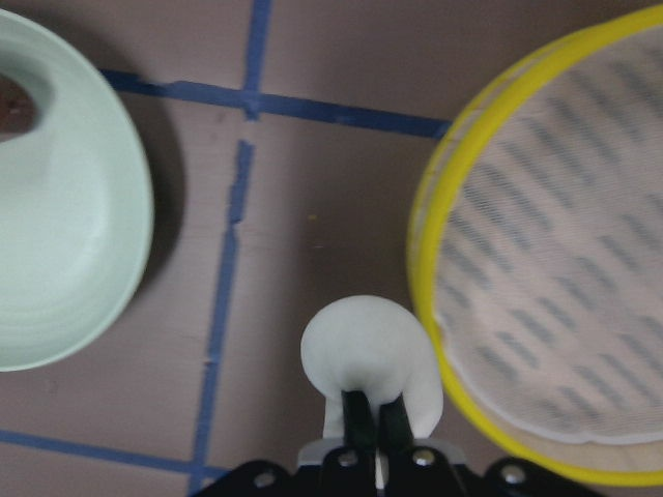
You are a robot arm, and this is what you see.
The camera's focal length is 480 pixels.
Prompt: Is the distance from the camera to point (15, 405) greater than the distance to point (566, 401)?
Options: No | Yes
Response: Yes

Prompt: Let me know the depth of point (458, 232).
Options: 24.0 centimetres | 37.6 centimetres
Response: 24.0 centimetres

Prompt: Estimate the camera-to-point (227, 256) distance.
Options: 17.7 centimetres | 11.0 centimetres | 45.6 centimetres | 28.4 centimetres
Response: 28.4 centimetres

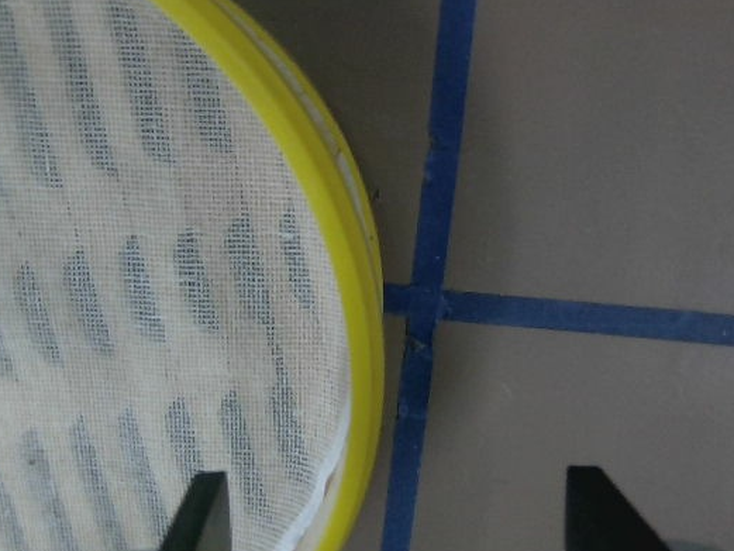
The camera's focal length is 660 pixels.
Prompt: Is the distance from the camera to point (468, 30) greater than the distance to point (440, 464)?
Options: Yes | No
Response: No

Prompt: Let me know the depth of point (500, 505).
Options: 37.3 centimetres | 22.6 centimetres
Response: 22.6 centimetres

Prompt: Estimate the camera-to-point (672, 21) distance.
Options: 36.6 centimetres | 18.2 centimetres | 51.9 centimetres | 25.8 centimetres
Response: 18.2 centimetres

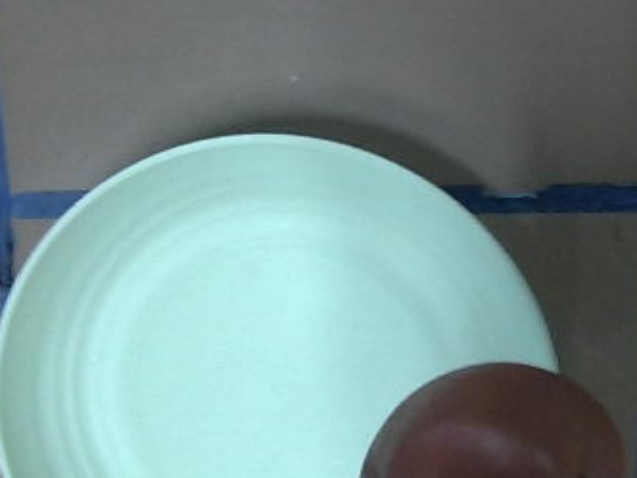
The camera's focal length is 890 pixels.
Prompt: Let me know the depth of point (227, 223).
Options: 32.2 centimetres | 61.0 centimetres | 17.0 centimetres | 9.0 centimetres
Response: 32.2 centimetres

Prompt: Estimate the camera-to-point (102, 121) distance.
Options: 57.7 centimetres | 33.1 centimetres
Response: 33.1 centimetres

